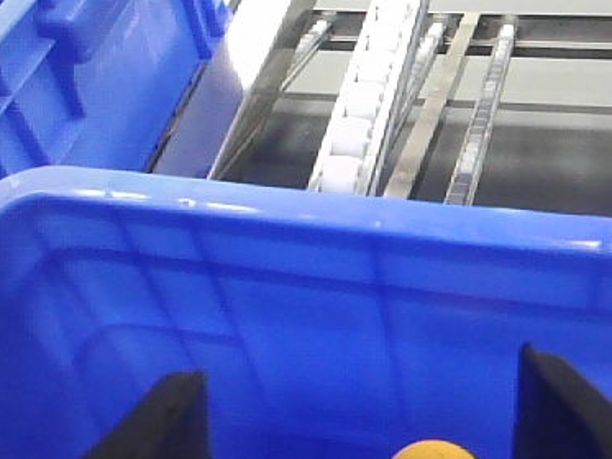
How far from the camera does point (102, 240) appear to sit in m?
0.291

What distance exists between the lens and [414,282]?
10.21 inches

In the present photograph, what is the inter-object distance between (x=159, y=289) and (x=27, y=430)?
2.77 inches

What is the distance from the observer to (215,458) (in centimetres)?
37.2

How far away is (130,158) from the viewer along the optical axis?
1.572ft

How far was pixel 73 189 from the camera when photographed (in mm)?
278

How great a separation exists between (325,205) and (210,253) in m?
0.049

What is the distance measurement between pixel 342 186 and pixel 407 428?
6.36 inches

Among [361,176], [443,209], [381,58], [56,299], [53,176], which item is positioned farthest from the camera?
[381,58]

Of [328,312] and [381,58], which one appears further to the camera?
[381,58]

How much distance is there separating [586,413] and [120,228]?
0.700ft

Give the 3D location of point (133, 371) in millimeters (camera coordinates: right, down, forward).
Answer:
(-74, 61, 356)

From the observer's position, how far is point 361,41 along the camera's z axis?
0.545m

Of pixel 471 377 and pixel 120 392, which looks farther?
pixel 120 392

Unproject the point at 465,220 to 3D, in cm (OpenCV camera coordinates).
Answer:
(4.8, -0.3, 24.1)

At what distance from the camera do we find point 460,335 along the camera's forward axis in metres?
0.275

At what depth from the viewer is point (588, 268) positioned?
0.231 m

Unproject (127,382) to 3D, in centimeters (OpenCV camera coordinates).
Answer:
(-7.7, 6.6, 35.8)

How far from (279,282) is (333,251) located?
0.100 ft

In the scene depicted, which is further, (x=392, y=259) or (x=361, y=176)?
(x=361, y=176)

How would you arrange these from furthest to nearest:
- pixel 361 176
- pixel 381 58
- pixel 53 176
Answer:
pixel 381 58 > pixel 361 176 > pixel 53 176

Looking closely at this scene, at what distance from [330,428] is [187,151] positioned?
0.205 m

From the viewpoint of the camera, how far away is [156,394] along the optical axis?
10.7 cm
